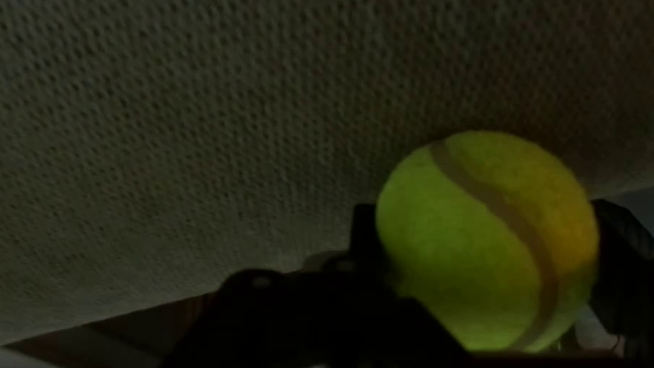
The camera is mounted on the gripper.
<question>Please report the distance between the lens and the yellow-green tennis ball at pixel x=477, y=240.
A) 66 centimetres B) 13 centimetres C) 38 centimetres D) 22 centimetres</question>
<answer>B)</answer>
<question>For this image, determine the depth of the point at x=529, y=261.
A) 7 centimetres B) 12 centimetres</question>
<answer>B)</answer>
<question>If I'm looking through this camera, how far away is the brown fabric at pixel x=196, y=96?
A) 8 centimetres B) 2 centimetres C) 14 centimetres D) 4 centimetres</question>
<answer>C)</answer>
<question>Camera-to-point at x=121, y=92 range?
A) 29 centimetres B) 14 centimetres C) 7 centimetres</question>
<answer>B)</answer>
